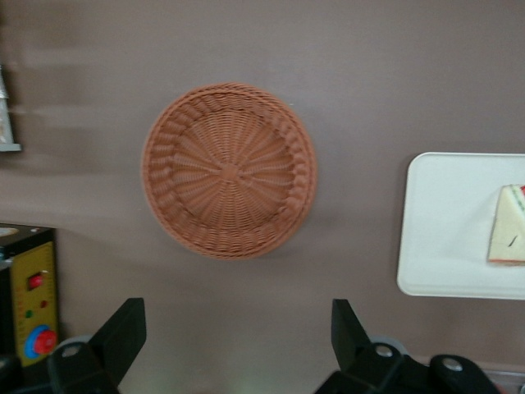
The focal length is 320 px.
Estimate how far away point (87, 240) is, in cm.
62.4
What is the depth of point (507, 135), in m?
0.543
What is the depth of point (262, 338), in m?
0.639
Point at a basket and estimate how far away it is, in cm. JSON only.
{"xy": [229, 169], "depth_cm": 57.0}
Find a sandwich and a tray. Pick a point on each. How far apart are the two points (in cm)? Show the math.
Sandwich: pixel (509, 235), depth: about 57.0 cm
Tray: pixel (444, 237), depth: about 57.8 cm
Gap across the image: about 11.3 cm
Depth gap = 57.8 - 57.0 = 0.8 cm
Straight-line distance = sqrt(gap across the image^2 + depth gap^2) = sqrt(11.3^2 + 0.8^2) = 11.3 cm
